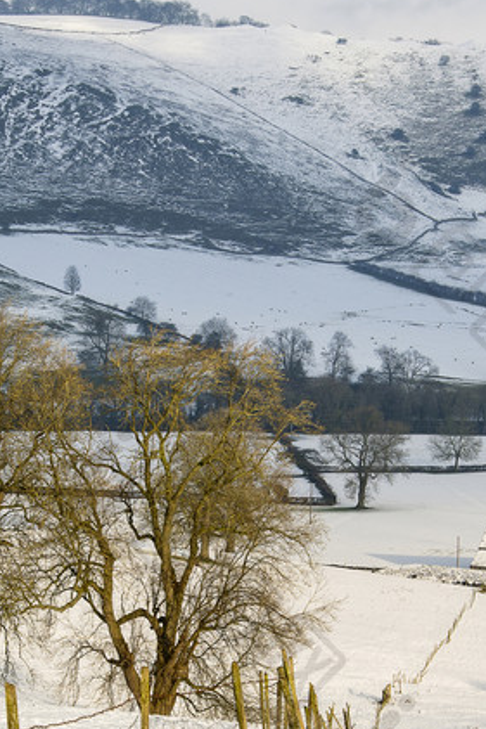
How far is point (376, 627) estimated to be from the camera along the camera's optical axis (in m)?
50.9

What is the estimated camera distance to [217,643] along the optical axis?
26554 mm

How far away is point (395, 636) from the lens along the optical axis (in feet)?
163

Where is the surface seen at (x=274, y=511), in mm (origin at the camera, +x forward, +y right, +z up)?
(25573, 745, -3544)

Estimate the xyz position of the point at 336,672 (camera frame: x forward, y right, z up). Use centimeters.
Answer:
(4043, 363, -1187)

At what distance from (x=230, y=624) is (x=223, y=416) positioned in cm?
506

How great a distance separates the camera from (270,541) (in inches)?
1017

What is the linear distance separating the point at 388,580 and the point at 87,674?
2840cm

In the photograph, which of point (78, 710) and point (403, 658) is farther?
point (403, 658)

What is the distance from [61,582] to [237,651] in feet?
15.7

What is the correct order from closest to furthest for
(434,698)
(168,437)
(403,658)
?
(168,437) < (434,698) < (403,658)

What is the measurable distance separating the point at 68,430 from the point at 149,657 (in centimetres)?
750

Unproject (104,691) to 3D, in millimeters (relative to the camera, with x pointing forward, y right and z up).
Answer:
(27095, -3606, -8523)

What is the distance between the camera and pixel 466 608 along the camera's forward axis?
57957mm

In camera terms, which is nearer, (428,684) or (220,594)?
(220,594)

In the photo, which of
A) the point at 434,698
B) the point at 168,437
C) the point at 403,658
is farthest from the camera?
the point at 403,658

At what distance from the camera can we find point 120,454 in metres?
29.1

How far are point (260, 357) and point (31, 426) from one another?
5.82 metres

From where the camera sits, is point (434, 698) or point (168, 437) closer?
point (168, 437)

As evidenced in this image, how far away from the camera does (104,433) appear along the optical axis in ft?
108

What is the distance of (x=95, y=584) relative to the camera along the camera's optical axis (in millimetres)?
25361

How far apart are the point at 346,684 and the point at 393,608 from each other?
1804cm

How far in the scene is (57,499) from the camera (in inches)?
1001
